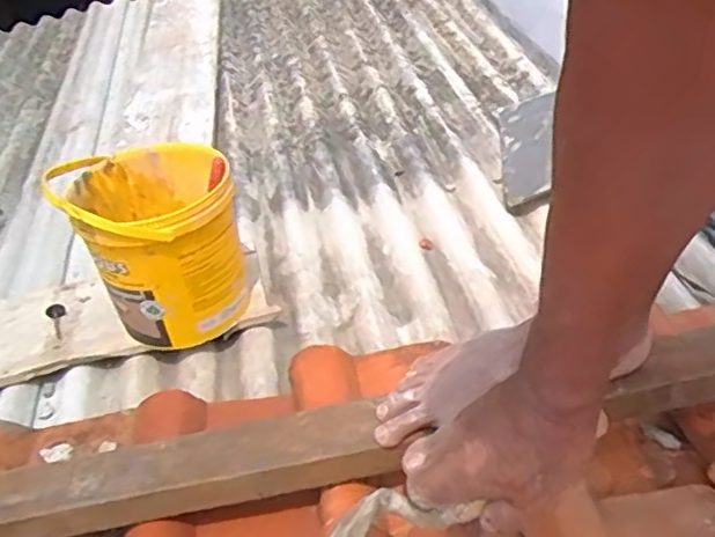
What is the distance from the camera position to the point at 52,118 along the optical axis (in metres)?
1.478

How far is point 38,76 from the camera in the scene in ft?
5.473

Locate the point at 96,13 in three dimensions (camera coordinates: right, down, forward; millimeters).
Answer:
(-703, -687, 1949)

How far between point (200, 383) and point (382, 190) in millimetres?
476

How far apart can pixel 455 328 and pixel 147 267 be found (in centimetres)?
37.1

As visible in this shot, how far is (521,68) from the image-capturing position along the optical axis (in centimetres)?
144.3

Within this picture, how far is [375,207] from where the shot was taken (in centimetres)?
113.8

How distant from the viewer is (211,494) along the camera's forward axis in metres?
0.632

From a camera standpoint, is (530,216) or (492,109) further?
(492,109)

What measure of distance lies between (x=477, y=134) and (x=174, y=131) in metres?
0.551

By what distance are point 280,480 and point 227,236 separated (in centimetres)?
30.7

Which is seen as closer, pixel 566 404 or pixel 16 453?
pixel 566 404

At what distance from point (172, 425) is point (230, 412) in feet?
0.203

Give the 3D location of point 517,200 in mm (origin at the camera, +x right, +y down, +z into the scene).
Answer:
(236, -100, 1068)

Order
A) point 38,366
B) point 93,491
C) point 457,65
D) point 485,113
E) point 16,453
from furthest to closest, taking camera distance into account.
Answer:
1. point 457,65
2. point 485,113
3. point 38,366
4. point 16,453
5. point 93,491

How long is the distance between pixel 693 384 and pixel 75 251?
82.5 centimetres

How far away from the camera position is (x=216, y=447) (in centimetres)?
64.1

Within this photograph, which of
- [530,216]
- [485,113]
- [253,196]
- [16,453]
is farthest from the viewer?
[485,113]

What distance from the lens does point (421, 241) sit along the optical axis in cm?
105.3

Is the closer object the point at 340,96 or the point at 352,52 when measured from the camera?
the point at 340,96

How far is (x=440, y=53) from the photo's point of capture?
5.144ft

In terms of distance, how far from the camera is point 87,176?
85.8cm

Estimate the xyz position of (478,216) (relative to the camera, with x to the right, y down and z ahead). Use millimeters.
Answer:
(181, -77, 1084)
